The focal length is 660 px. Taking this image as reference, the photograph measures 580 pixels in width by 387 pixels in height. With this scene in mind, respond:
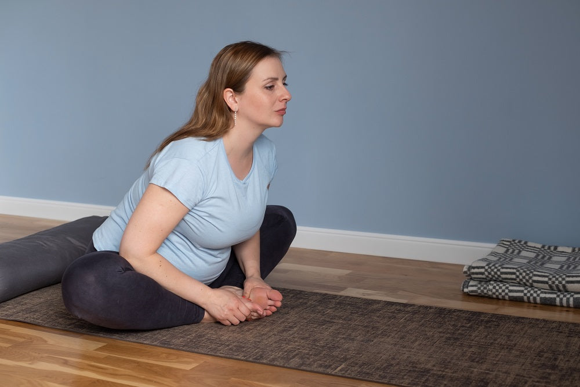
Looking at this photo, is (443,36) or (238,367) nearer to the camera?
(238,367)

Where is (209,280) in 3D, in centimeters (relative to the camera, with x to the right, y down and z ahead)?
(-26, 28, 215)

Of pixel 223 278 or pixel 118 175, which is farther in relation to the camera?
pixel 118 175

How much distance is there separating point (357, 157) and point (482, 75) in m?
0.67

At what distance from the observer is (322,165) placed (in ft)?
10.4

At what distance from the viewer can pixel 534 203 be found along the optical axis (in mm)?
2850

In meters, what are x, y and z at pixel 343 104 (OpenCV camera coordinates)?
(0.25, -0.42, 3.11)

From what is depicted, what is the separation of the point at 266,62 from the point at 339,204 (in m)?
1.34

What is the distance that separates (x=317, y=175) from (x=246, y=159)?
119 cm

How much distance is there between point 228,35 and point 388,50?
0.83 m

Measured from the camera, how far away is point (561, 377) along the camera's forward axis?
158cm

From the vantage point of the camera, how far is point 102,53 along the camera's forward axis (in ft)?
11.9

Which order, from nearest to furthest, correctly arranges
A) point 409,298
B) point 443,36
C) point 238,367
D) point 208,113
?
point 238,367
point 208,113
point 409,298
point 443,36

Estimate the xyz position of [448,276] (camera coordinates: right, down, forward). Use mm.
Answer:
(654, 344, 2730)

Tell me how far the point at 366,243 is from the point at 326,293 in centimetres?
80

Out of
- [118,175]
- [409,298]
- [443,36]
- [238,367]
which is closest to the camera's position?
[238,367]

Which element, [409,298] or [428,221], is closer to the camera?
[409,298]

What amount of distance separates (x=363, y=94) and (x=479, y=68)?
0.53m

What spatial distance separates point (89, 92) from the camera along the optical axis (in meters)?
3.68

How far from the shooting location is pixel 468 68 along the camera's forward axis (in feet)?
9.46

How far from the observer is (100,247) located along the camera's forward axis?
202 centimetres

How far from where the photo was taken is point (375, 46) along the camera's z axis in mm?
3023

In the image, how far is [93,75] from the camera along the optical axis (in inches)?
144
